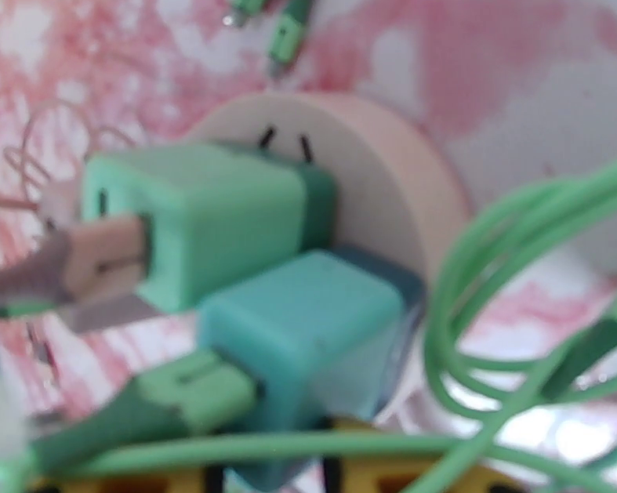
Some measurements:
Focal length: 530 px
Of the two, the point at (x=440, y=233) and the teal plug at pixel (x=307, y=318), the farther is the point at (x=440, y=233).
